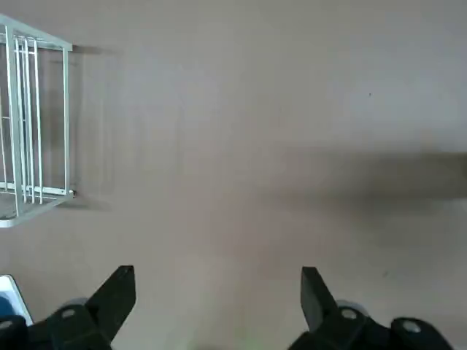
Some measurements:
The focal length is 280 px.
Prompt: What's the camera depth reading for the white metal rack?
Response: Close to 57.1 centimetres.

